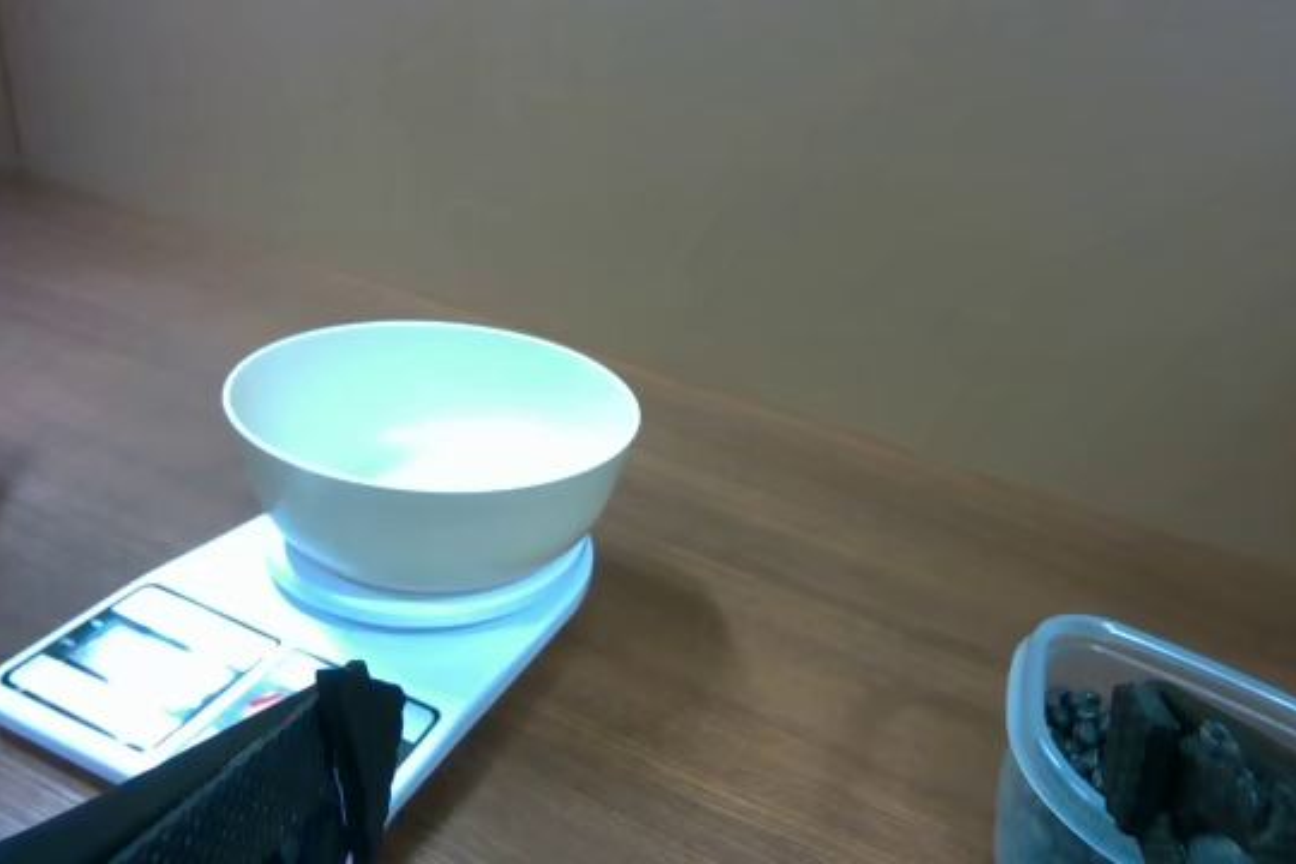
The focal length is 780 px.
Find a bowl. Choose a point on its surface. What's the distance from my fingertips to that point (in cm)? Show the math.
Where the fingertips would meet: at (751, 716), depth ≈ 9.5 cm
Bowl: at (438, 433), depth ≈ 40.3 cm
Ahead = object depth - fingertip depth = 40.3 - 9.5 = 30.8 cm
Right of the fingertips ≈ -16.3 cm
Down from the fingertips ≈ -3.3 cm
Total distance = √(ahead² + right² + down²) = √(30.8² + (-16.3)² + (-3.3)²) = 35.0 cm
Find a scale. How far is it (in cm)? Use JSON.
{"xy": [214, 637], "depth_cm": 29.5}
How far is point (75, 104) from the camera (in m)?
0.764
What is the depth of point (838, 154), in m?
0.567
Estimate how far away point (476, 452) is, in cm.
40.3
